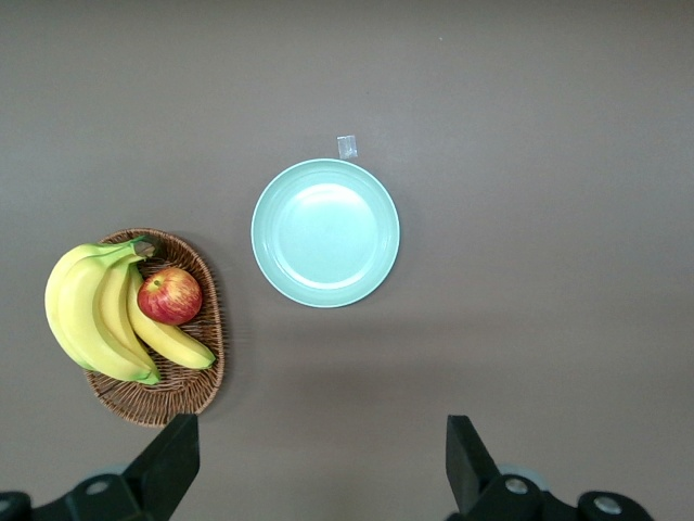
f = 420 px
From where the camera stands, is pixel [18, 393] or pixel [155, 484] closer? pixel [155, 484]
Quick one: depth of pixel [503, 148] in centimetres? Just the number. 55.6
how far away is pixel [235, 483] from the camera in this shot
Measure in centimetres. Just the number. 62.3
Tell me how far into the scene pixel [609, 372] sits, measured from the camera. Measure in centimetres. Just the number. 57.6
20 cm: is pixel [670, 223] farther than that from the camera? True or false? True.
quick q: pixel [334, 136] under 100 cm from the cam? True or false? True.
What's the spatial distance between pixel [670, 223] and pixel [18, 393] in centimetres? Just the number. 96.3
